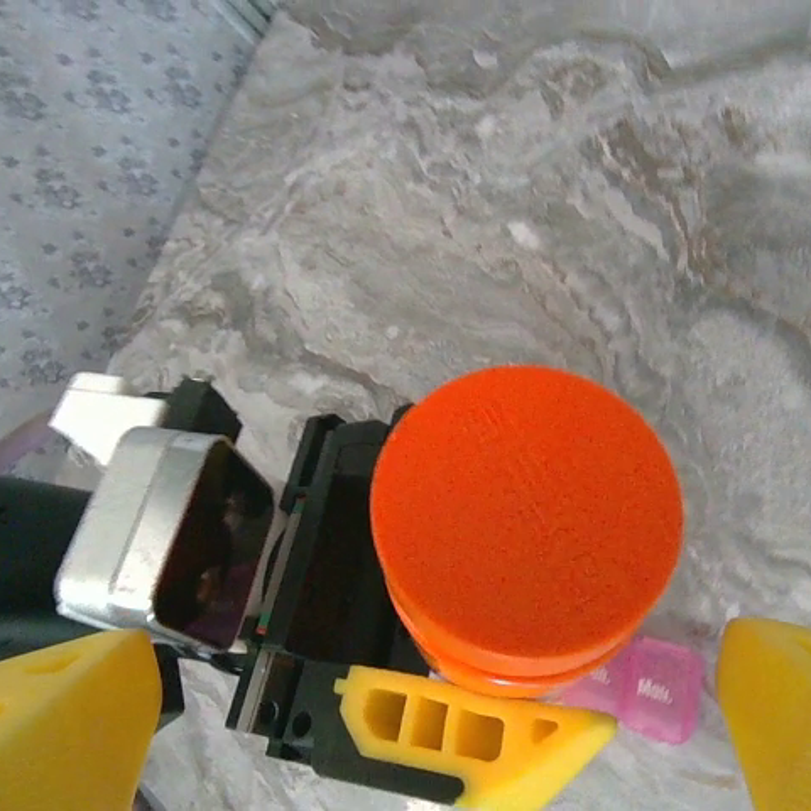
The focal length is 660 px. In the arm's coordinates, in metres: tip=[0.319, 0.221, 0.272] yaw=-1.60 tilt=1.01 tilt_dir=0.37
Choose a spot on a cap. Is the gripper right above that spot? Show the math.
Cap: at (527, 516)
Where the gripper would land: (446, 657)
Gap right in the picture ≈ 0.013 m
Gap up in the picture ≈ 0.019 m
Picture right, in the arm's axes = (cos(yaw), sin(yaw)) = (cos(-1.60), sin(-1.60)) = (-0.029, -1.000)
Picture up, in the arm's axes = (-sin(yaw), cos(yaw)) = (1.000, -0.029)
Move = gap right * picture right + gap up * picture up = 0.013 * (-0.029, -1.000) + 0.019 * (1.000, -0.029) = (0.019, -0.014) m
Target = tip + move = (0.319, 0.221) + (0.019, -0.014) = (0.338, 0.207) m
Distance to move = sqrt(0.019^2 + (-0.014)^2) = 0.024 m
Lined up (within 0.02 m)? 0.024 >= 0.02, so no
